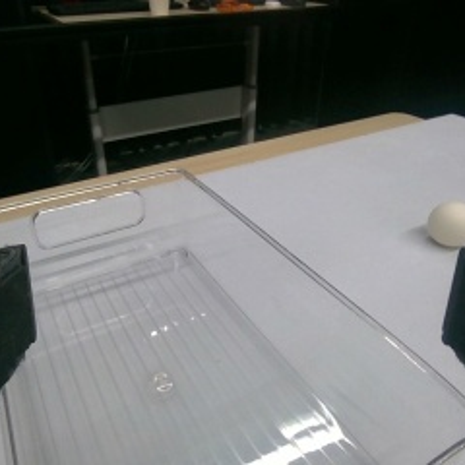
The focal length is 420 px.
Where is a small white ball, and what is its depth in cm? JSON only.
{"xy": [454, 221], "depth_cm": 36.1}
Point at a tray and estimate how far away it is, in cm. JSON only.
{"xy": [208, 361], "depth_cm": 27.7}
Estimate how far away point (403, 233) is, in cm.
40.5
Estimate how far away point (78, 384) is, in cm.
26.4
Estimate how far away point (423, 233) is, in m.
0.404
